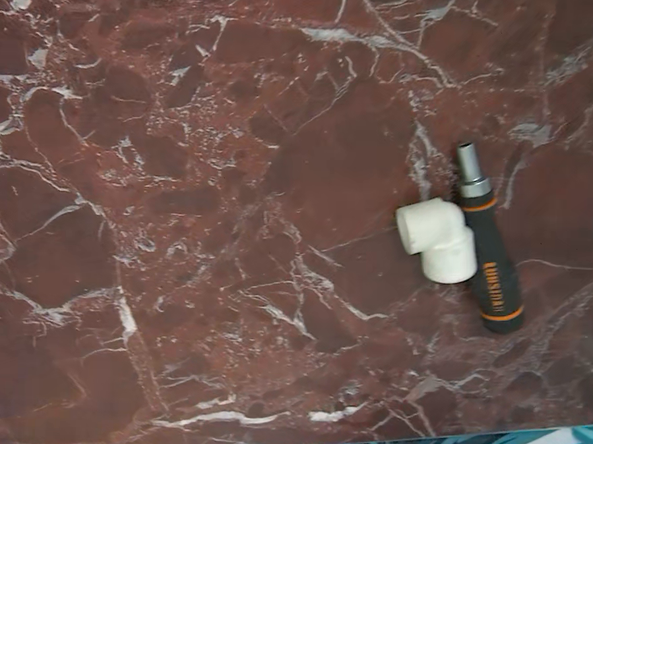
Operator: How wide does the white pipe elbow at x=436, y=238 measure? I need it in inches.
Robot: 1.9 inches.
